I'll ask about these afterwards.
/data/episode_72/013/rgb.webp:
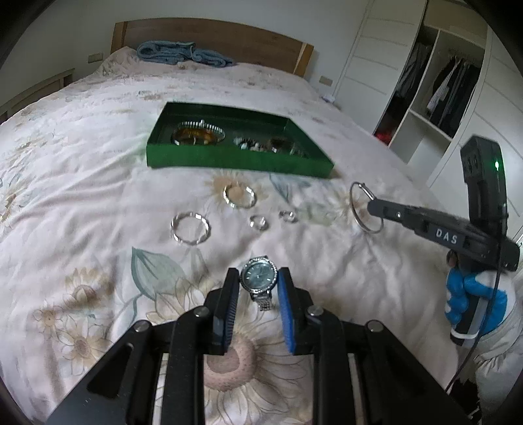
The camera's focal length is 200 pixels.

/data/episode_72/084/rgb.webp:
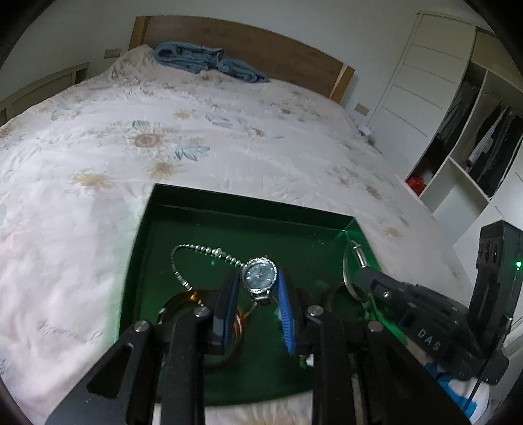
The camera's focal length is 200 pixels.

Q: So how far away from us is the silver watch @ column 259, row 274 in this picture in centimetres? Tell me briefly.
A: Looks like 11.4 cm.
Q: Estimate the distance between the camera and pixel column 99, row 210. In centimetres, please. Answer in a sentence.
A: Pixel column 99, row 210 sits about 19.2 cm away.
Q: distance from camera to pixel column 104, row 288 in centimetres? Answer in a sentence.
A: It's about 14.0 cm away.
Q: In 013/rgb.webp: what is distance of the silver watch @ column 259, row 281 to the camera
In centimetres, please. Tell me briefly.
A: 11.0 cm from the camera.
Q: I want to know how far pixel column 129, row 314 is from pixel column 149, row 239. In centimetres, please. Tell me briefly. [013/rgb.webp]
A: Just about 7.4 cm.
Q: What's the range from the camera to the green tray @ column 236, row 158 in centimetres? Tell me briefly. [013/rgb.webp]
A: 27.1 cm.
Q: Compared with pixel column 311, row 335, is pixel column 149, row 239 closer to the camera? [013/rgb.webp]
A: No
